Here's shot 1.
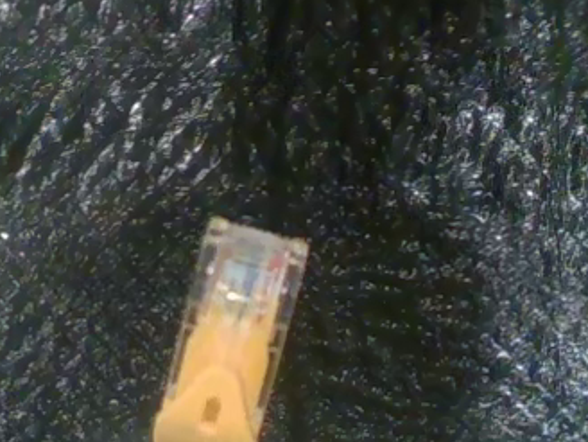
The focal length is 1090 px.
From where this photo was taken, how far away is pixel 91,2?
That's 0.394 meters.
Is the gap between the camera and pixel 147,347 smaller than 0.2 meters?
Nope.
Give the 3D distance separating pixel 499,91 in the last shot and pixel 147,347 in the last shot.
~0.152 meters
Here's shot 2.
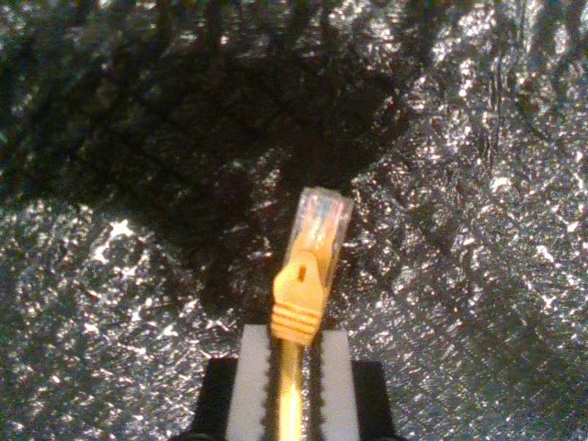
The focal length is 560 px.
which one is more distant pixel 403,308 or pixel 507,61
Pixel 403,308 lies farther out.
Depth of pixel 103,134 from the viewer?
It's 0.120 meters away.
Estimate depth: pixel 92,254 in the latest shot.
Maybe 0.133 meters.
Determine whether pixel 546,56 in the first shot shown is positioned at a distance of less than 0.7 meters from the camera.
Yep.
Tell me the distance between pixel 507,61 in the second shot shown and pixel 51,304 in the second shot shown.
roughly 0.123 meters
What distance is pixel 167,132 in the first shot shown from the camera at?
About 0.393 meters from the camera.
